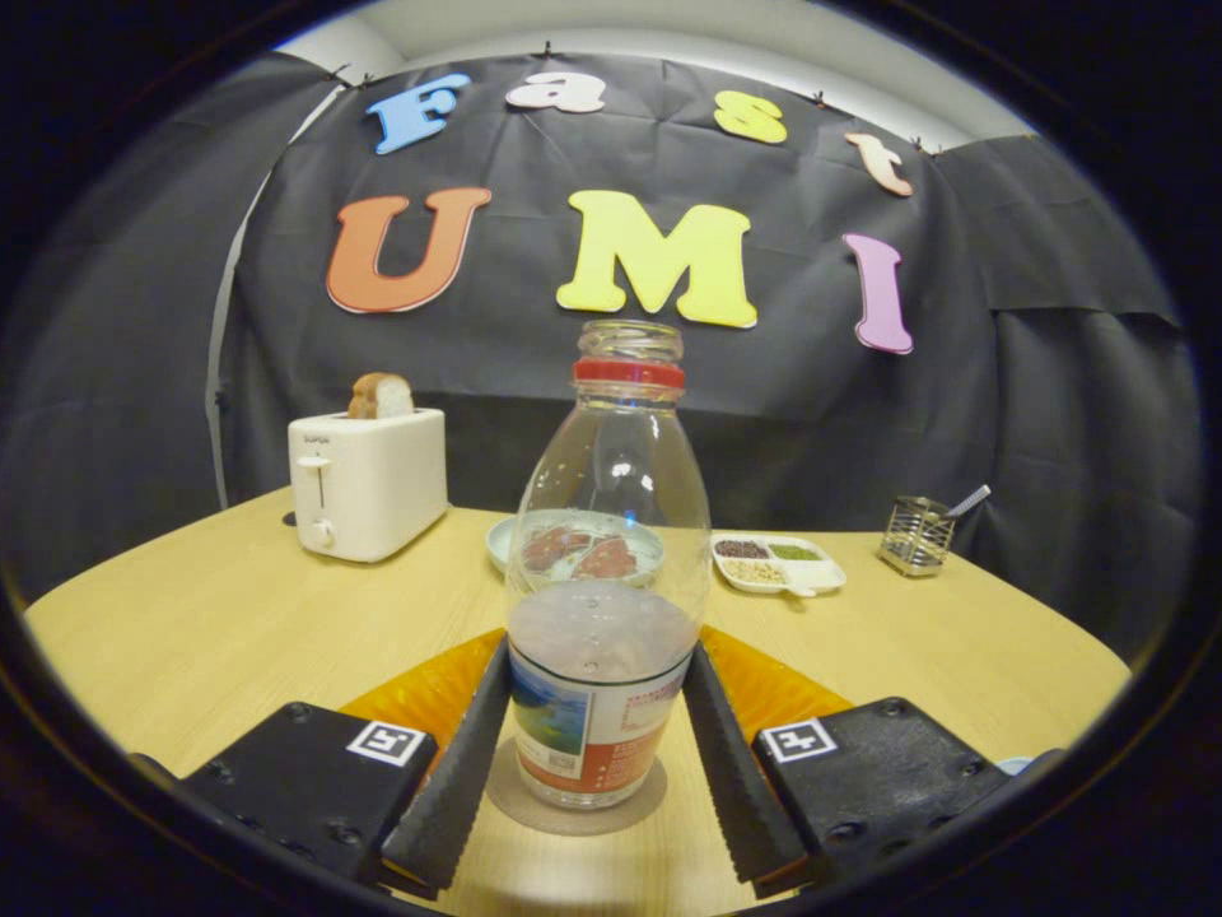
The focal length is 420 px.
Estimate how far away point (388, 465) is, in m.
0.39
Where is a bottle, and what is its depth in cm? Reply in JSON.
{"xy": [607, 599], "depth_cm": 10.0}
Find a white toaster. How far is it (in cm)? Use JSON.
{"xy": [365, 484], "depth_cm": 36.2}
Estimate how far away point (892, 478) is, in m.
0.71
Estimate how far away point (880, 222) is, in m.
0.61
